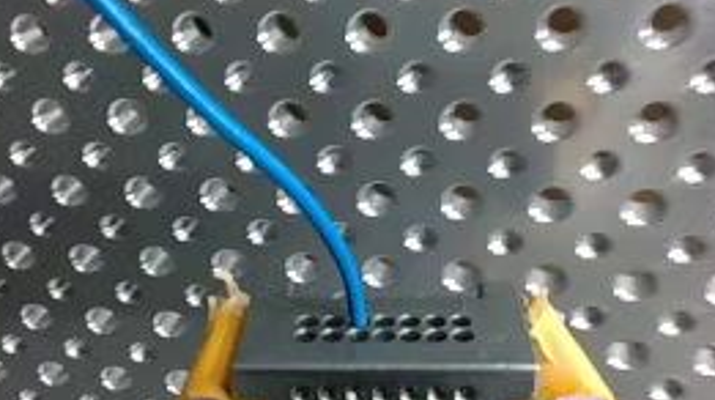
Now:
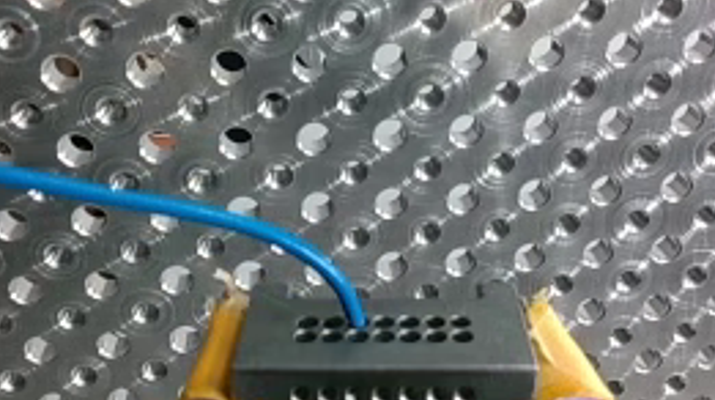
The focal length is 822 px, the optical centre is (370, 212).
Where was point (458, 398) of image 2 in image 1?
moved
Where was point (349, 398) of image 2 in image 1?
moved
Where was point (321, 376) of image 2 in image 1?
moved
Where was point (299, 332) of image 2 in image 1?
on the gripper
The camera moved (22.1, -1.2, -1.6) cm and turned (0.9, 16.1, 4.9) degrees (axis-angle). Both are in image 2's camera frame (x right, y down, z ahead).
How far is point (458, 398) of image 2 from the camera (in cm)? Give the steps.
In image 1: it moved, so can't triangulate
Depth ≈ 11.2 cm
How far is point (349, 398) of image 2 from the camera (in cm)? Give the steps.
In image 1: it moved, so can't triangulate
Depth ≈ 11.3 cm
